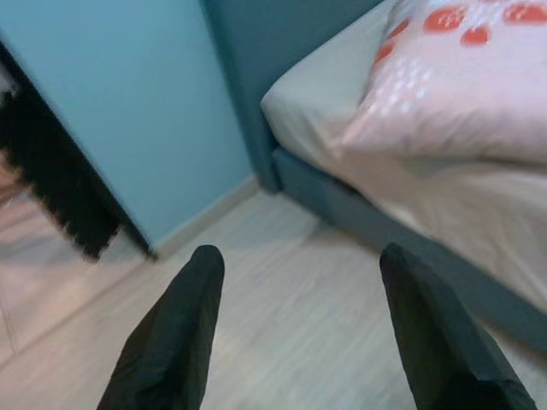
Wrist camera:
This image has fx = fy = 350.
lens-to-point at [67, 227] distance	101.0 centimeters.
depth reading for the point at [372, 365]	74.8 centimeters.
the point at [449, 213] z distance from camera	61.3 centimeters.
